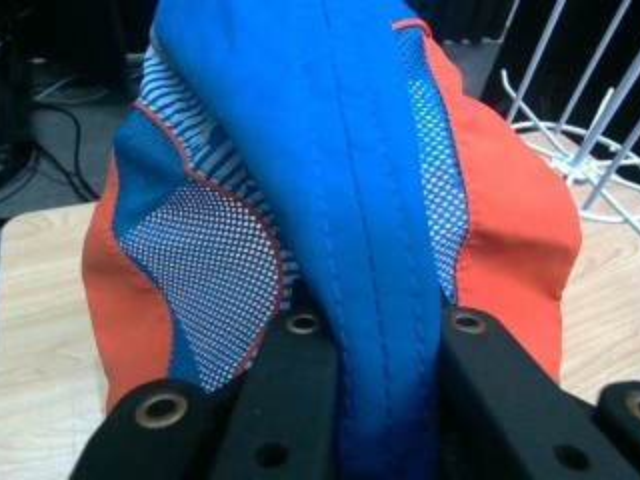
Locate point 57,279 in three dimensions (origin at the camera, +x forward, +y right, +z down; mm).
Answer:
(401, -246, 36)

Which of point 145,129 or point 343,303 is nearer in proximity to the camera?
point 343,303

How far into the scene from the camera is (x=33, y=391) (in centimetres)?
32.9

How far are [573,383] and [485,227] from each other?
0.366 m

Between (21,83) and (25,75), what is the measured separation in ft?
0.387

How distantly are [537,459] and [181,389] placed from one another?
4.7 cm

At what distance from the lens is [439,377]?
0.246 ft

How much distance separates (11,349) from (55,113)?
61.44 inches

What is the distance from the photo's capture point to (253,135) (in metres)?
0.085

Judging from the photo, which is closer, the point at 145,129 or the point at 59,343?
the point at 145,129

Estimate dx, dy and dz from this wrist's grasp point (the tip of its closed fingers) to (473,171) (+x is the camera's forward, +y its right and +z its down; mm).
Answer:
(1, 30, -25)

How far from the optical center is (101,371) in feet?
1.136

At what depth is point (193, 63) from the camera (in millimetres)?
95

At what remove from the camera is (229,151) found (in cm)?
10.2

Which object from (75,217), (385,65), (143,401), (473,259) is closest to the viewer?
(143,401)

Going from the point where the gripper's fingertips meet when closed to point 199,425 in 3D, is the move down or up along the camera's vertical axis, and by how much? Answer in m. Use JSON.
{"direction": "down", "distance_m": 0.018}

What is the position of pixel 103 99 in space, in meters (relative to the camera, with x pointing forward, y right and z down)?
(1.712, -0.865, -0.563)

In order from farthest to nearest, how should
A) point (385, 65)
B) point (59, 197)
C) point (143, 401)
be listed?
point (59, 197), point (385, 65), point (143, 401)

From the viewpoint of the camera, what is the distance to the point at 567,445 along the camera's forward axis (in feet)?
0.168

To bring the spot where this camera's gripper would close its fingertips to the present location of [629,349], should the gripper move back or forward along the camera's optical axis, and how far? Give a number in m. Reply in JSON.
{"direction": "forward", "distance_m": 0.314}

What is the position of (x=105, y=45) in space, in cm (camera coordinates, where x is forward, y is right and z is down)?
(148.2, -74.3, -67.5)

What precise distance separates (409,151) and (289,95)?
2.6 centimetres

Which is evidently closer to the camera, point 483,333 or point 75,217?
point 483,333

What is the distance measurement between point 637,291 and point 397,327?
1.753 feet

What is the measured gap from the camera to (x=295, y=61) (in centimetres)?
8.6

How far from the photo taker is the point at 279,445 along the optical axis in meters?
0.052

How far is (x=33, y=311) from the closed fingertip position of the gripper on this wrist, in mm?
375
